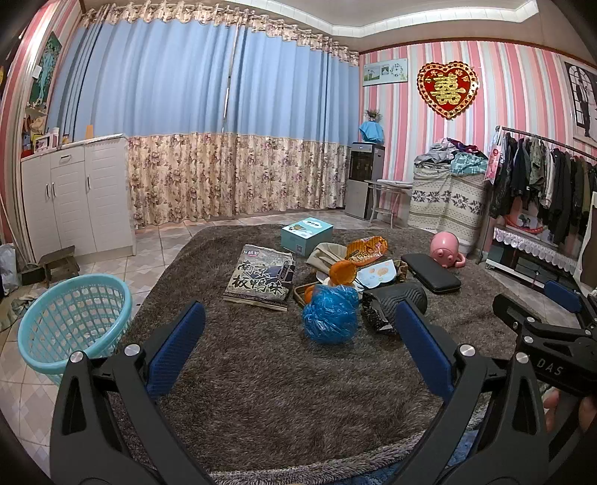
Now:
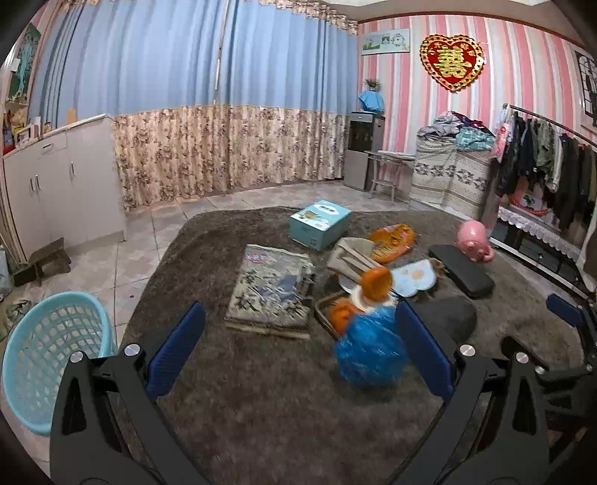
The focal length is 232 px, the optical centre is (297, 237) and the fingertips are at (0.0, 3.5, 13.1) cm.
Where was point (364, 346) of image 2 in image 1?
[323, 308]
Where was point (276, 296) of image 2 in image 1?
[263, 279]
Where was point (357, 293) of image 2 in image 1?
[327, 281]
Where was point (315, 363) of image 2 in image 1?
[289, 327]
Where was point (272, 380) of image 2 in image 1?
[255, 334]
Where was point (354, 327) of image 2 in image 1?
[316, 294]
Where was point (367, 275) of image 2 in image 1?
[334, 266]
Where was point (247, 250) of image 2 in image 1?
[244, 248]
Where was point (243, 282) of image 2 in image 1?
[239, 268]
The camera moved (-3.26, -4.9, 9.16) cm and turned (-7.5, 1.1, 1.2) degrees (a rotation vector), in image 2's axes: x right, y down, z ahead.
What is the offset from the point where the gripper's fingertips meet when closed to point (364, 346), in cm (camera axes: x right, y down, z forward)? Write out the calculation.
In image 1: (323, 308)
Lens distortion: too large to triangulate
Depth by eye ~ 18.2 cm
Right of the camera ~ 5.9 cm
Down from the camera ~ 9.6 cm
Offset = (right, down, depth) - fingertips = (5.9, 9.6, 18.2) - (0.0, 3.5, 13.1) = (5.9, 6.1, 5.1) cm
Between the fingers? no
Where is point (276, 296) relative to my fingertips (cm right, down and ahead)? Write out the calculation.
In image 1: (263, 279)
Lens distortion: small
Corrected for the turn = (263, 279) rotated by (7.5, -1.1, -1.2) degrees = (260, 249)
Shift in y = 249 - 296 = -47 px
Pixels from centre = 249 - 237 = 12 px
Depth = (focal length * move down - pixels from centre * move ahead) / shift = (232 * (-4.9) - 12 * 9.16) / (-47) = (-1136.8 - 109.92) / (-47) = -1246.72 / (-47) = 26.5 cm
Right of the camera ~ -2.5 cm
Down from the camera ~ 6.9 cm
Offset = (right, down, depth) - fingertips = (-2.5, 6.9, 26.5) - (0.0, 3.5, 13.1) = (-2.5, 3.4, 13.4) cm
Between the fingers? no
